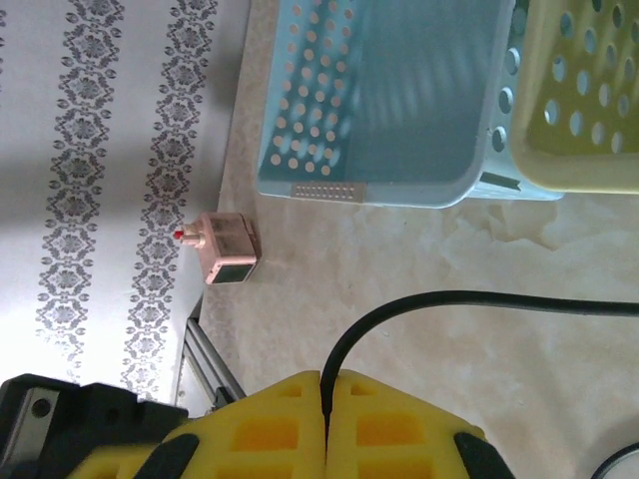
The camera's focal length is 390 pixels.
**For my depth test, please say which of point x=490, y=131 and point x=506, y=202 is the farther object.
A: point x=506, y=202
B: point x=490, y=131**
A

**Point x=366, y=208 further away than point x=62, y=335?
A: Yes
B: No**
B

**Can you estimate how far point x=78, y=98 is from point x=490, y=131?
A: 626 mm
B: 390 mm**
A

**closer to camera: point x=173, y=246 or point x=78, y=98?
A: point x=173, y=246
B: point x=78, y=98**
B

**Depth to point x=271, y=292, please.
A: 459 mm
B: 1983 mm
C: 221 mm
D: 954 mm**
A

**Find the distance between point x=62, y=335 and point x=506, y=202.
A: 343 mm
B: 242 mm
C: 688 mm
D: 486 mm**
C

